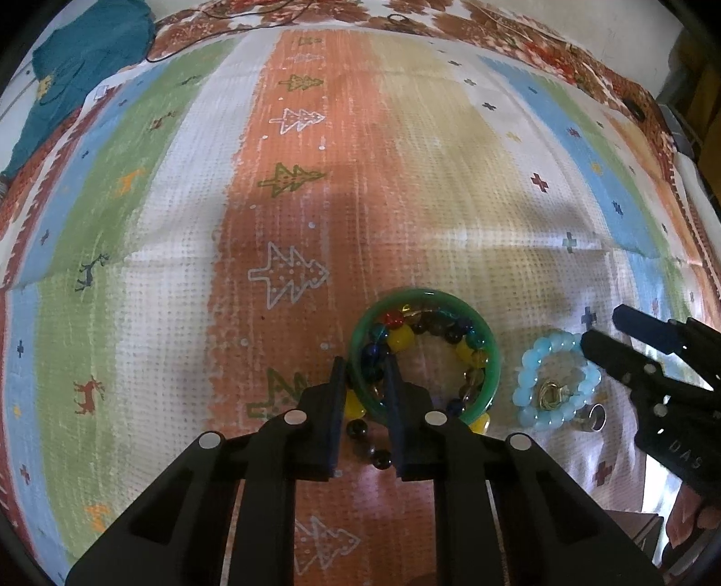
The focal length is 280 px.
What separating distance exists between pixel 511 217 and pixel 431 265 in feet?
0.242

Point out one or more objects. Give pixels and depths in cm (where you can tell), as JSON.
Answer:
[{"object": "bangle", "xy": [488, 361]}, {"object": "patterned cloth", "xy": [313, 203], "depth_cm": 15.5}, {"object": "silver ring", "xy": [595, 416]}, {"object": "pale blue bead bracelet", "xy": [528, 366]}]

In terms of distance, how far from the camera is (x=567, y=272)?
15.3 centimetres

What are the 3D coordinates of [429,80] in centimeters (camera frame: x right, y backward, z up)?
(7.3, -22.9, 22.9)

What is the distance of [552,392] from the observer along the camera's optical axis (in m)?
0.127

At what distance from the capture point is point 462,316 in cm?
12.9

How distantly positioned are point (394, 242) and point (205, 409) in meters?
0.130

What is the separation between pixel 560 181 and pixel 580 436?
0.685 feet

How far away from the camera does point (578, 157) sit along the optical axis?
217 mm

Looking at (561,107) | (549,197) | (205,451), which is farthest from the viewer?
(561,107)

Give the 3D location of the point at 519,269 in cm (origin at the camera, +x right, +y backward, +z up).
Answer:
(9.7, -15.1, 1.5)

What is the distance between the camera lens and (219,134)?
0.172m

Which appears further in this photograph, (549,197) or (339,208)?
(549,197)

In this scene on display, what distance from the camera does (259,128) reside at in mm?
177

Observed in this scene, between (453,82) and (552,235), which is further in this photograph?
(453,82)

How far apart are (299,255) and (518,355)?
131 mm

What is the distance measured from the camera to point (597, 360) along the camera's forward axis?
0.349 feet

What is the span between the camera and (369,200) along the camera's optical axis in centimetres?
15.9
